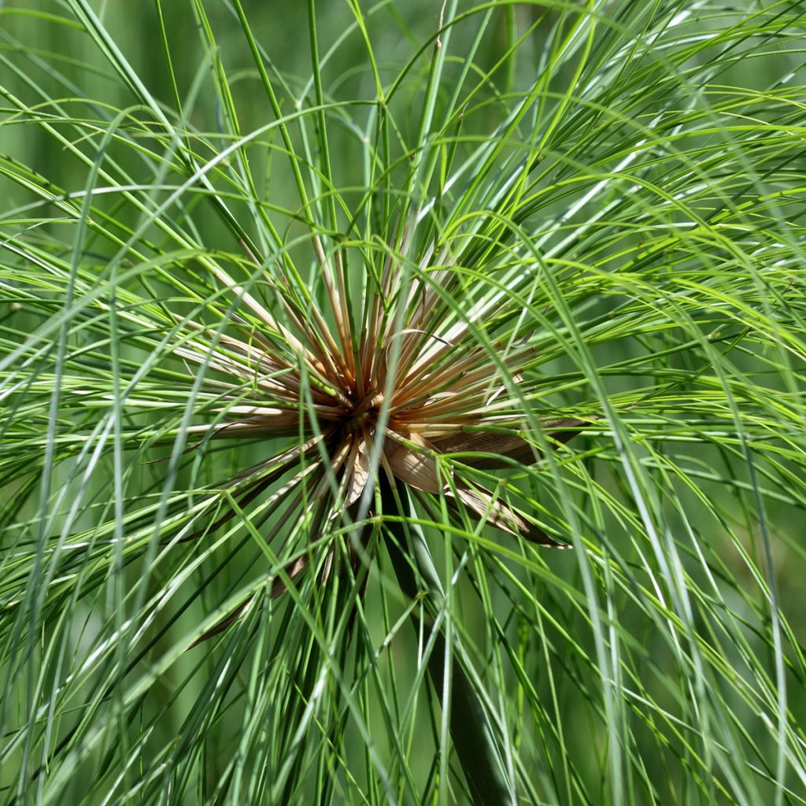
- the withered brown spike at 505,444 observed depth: 0.477 m
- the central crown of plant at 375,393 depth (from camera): 0.496 m
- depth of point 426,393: 0.492 m
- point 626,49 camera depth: 0.533 m
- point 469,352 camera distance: 0.508 m
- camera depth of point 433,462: 0.480 m
